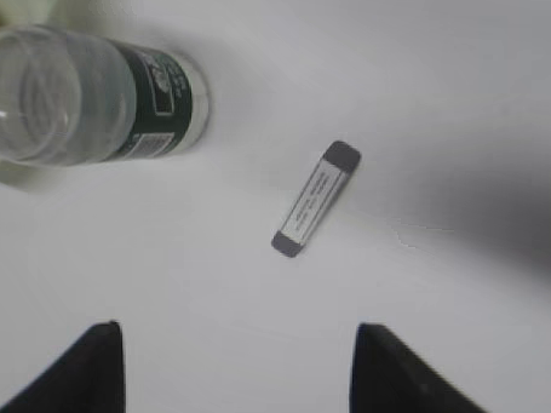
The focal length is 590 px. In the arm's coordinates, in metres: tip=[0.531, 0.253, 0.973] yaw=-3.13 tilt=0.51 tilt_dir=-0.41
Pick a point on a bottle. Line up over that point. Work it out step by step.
Bottle: pixel (36, 96)
Going straight down, the gripper lands at: (409, 221)
Gap right in the image ≈ -0.113 m
Gap up in the image ≈ 0.057 m
Image right, in the arm's axes = (cos(yaw), sin(yaw)) = (cos(-3.13), sin(-3.13)) = (-1.000, -0.012)
Image up, in the arm's axes = (-sin(yaw), cos(yaw)) = (0.012, -1.000)
Move = gap right × image right + gap up × image up = -0.113 × (-1.000, -0.012) + 0.057 × (0.012, -1.000) = (0.114, -0.056) m
New position = tip + move = (0.531, 0.253) + (0.114, -0.056) = (0.645, 0.197) m
Distance to move = √(0.114² + (-0.056)²) = 0.127 m
Lined up already (within 0.02 m)? 0.127 ≥ 0.02, so no
